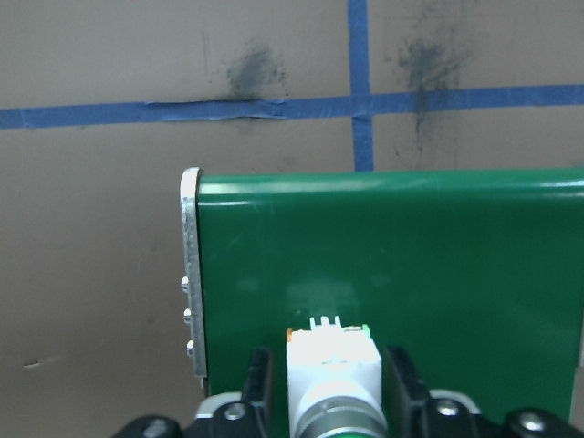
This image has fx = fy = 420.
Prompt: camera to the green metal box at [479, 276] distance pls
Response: Its depth is about 0.163 m.

